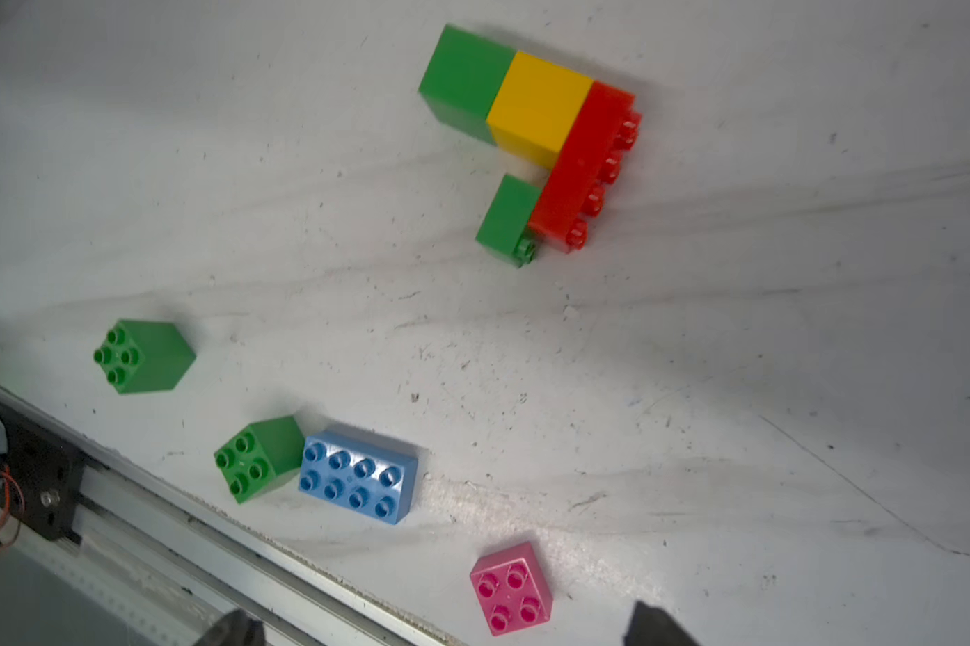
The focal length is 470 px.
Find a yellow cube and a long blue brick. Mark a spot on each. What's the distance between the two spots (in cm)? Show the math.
Yellow cube: pixel (539, 101), depth ≈ 21.2 cm
Long blue brick: pixel (362, 478), depth ≈ 25.3 cm
Difference in the image plane ≈ 19.0 cm
Depth difference = 25.3 − 21.2 = 4.1 cm
Total distance = √(difference in the image plane² + depth difference²) = √(19.0² + 4.1²) = 19.4 cm
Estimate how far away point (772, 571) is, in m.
0.216
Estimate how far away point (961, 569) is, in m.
0.196
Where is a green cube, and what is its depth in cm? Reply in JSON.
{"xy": [470, 63], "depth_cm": 22.2}
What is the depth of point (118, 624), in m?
0.337
